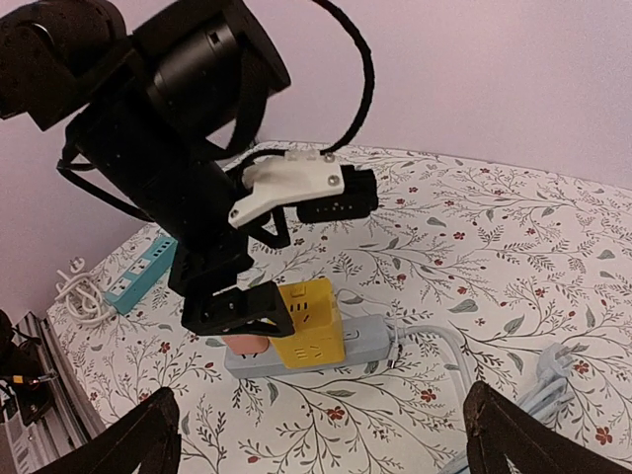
If this photo were mirrored horizontally, which would appear on the left, the pink plug seen at column 247, row 344 or the grey power strip? The grey power strip
Would denying that the pink plug seen at column 247, row 344 is to the right of the grey power strip be a mistake? No
